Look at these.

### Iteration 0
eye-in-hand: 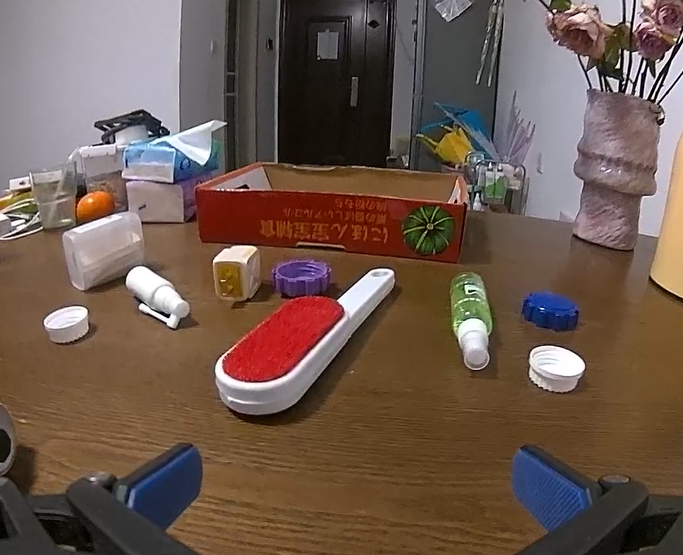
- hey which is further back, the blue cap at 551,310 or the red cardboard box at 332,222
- The red cardboard box
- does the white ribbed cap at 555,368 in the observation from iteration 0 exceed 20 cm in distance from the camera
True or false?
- True

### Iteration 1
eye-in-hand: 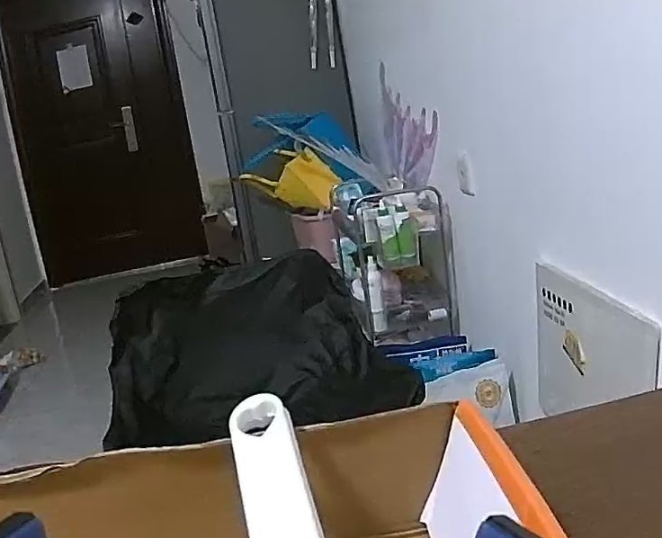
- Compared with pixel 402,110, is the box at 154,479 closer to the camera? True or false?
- True
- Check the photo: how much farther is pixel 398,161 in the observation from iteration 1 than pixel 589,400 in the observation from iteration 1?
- 108.7 cm

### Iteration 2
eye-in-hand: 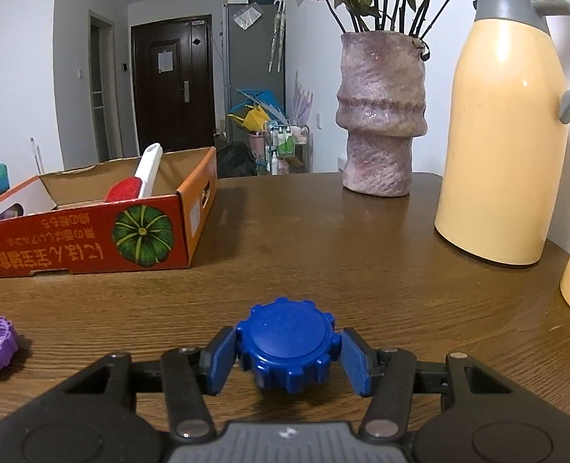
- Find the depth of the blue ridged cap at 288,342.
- 13.0 cm
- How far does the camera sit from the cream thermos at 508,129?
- 23.0 cm
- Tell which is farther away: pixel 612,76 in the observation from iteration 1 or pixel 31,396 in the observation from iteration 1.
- Pixel 31,396 in the observation from iteration 1

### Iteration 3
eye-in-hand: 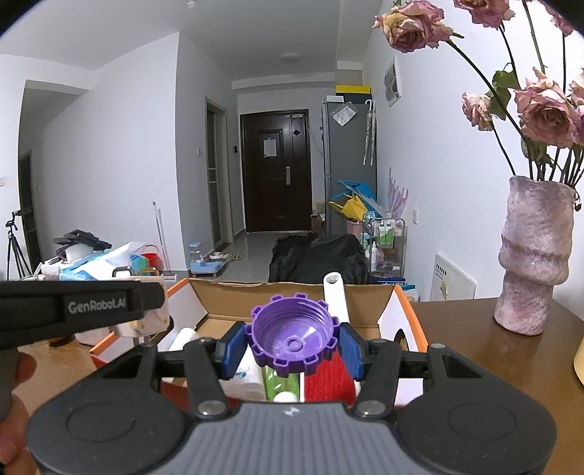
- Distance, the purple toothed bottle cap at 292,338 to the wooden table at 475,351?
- 30.6 cm
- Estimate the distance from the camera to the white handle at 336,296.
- 33.4 cm
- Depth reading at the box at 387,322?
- 34.8 cm
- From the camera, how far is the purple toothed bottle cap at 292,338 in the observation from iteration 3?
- 14.4 cm
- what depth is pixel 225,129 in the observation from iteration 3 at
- 359.3 cm
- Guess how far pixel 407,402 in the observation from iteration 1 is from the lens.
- 108.0 cm
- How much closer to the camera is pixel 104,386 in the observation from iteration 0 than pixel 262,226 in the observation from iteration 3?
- 436.6 cm
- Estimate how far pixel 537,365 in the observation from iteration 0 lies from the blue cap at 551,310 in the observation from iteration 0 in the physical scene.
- 9.9 cm
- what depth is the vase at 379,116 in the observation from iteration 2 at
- 39.4 cm
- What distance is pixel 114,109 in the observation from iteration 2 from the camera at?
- 333.9 cm
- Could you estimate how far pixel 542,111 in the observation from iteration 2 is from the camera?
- 20.5 cm
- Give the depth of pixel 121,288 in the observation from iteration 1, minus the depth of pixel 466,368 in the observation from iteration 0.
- 366.1 cm
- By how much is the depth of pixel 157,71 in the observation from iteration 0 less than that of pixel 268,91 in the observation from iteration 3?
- 124.2 cm
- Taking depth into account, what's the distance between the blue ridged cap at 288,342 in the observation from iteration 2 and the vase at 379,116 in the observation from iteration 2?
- 35.3 cm
